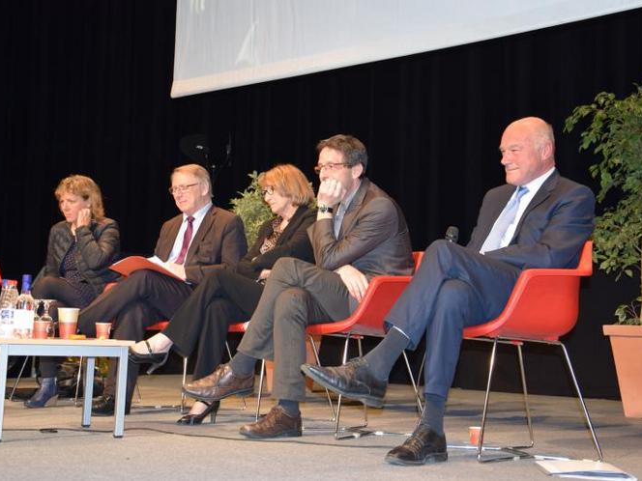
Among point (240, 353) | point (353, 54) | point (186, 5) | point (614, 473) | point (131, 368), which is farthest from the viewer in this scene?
point (186, 5)

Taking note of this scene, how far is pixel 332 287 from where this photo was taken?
340 centimetres

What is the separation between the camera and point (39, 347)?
3.02 meters

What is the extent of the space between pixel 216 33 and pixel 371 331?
334 centimetres

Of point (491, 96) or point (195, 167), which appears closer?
point (195, 167)

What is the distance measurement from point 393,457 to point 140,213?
5272 millimetres

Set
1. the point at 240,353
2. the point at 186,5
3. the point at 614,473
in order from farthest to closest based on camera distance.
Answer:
1. the point at 186,5
2. the point at 240,353
3. the point at 614,473

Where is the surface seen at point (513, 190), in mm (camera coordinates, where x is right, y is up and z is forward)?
(780, 201, 3535)

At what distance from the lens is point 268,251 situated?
13.6 ft

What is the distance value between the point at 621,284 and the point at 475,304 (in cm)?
258

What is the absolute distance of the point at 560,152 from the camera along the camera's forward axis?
215 inches

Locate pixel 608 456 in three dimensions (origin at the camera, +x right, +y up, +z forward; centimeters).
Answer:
(98, -74, 299)

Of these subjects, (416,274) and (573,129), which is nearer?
(416,274)

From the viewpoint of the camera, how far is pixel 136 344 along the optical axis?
12.3 ft

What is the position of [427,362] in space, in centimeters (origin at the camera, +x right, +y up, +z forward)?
(33, -38, 273)

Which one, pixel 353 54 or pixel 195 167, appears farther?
pixel 353 54

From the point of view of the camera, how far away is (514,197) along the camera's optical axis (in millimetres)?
3401

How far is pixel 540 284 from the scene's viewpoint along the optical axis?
2942mm

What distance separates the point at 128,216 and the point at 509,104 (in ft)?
11.2

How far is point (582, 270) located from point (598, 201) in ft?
5.89

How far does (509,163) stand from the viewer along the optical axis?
3340 mm

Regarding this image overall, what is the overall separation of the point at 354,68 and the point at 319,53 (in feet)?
3.75

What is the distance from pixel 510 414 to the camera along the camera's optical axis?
4.42m
